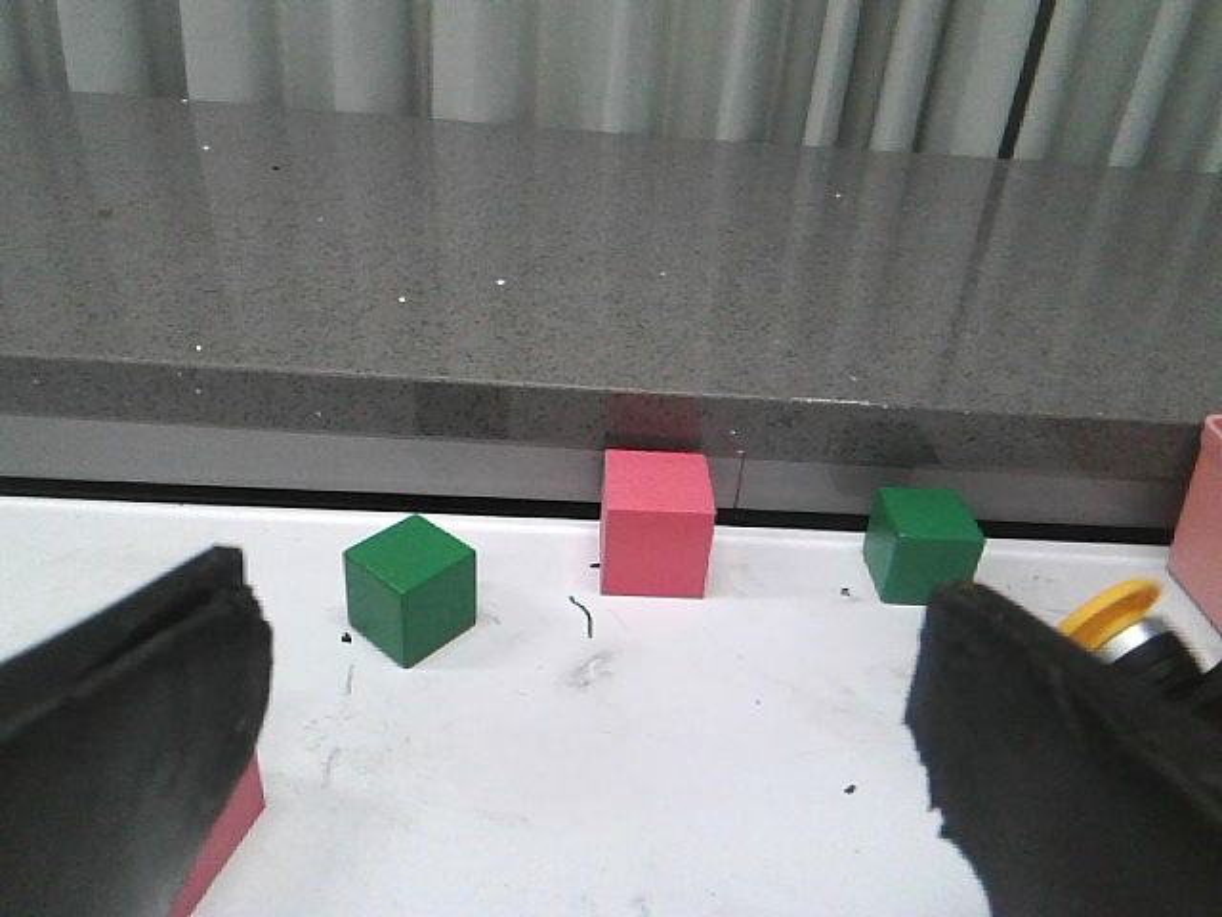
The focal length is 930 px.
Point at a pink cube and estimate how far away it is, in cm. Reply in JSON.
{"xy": [1194, 562], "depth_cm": 55.2}
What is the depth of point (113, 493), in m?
0.576
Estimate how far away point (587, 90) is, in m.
1.082
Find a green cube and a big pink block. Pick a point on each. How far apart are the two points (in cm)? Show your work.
Green cube: at (409, 577), depth ~ 45.4 cm
Big pink block: at (659, 511), depth ~ 49.8 cm
Offset across the image ~ 12.6 cm
Depth offset = 49.8 - 45.4 = 4.4 cm
Total distance = sqrt(offset across the image**2 + depth offset**2) = sqrt(12.6**2 + 4.4**2) = 13.3 cm
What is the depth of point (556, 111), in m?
1.102
